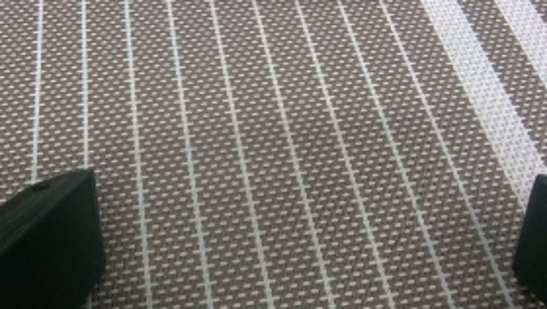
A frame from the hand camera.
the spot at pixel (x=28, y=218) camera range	2.6in
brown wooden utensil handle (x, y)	Not in this picture
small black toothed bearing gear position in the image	Not in frame
